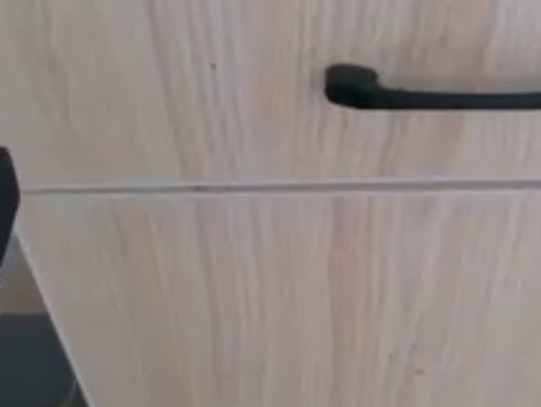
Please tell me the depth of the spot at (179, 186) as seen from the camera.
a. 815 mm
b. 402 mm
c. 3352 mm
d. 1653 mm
b

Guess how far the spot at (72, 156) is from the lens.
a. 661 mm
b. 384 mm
b

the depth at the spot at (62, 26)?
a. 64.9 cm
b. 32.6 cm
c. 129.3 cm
b

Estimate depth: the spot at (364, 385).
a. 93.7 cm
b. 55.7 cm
b

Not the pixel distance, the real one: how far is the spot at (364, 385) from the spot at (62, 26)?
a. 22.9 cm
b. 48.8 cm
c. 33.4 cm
c

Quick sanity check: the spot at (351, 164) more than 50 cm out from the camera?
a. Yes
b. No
b

